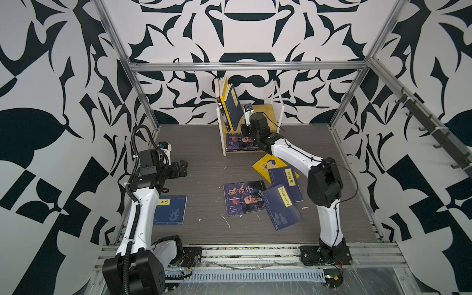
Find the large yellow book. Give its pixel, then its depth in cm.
(224, 87), 81.7 cm
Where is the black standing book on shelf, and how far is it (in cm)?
(217, 90), 79.9 cm
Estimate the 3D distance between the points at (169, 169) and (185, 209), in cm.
27.3
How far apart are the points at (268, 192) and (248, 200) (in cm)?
10.2
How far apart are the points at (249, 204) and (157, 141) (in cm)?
71.3
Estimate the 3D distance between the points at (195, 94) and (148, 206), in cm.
76.9
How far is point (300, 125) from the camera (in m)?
1.276
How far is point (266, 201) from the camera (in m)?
0.883
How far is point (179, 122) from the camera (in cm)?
127.8
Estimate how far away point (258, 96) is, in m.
1.130
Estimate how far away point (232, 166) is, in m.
1.040
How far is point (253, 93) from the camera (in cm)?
112.0
